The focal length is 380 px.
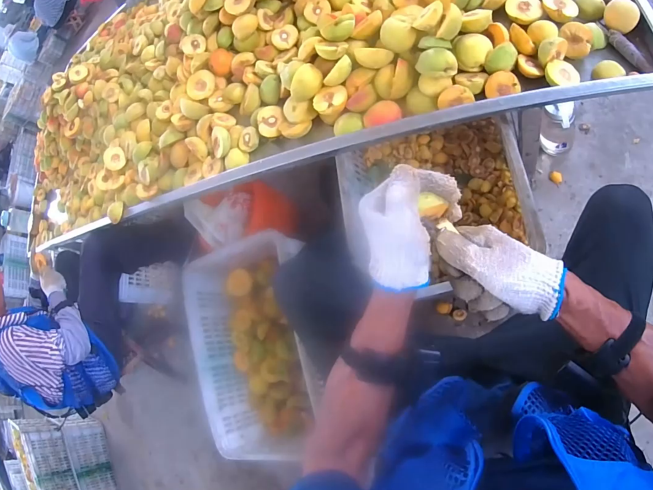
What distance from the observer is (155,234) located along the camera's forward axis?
131.8 centimetres

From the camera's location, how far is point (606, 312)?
0.28m

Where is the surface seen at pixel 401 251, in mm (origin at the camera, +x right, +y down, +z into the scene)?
(69, 6, 343)

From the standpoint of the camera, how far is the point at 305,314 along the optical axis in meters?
0.56

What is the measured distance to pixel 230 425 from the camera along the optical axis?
91.9 centimetres

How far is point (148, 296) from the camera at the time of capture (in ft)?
4.29

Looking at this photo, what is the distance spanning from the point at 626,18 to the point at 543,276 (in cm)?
45.3

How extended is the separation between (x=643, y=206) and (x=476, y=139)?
0.44 metres

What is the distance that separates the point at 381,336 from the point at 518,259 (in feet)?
0.52

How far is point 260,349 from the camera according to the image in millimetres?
980

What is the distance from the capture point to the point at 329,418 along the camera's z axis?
0.37 m

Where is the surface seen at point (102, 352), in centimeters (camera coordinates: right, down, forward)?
(-74.0, 34.5, 103.4)

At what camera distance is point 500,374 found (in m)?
0.43

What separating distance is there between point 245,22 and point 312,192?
51.5 centimetres

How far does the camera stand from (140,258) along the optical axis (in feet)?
4.08

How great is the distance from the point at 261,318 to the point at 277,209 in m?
0.28

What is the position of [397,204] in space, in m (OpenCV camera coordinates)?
(0.063, -0.036, 0.333)
